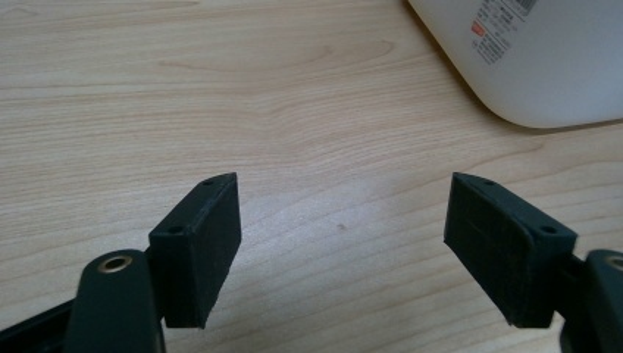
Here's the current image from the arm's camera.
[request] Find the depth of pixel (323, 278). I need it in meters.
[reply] Approximately 0.123m
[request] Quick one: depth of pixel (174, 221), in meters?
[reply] Approximately 0.072m
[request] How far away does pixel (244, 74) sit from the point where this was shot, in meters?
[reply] Approximately 0.178m
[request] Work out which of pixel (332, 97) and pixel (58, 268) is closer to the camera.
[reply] Pixel (58, 268)
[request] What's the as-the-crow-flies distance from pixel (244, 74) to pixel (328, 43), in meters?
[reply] Approximately 0.059m
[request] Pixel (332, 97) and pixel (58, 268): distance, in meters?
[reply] Approximately 0.142m
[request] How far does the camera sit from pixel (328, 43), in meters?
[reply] Approximately 0.199m
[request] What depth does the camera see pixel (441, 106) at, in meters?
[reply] Approximately 0.179m
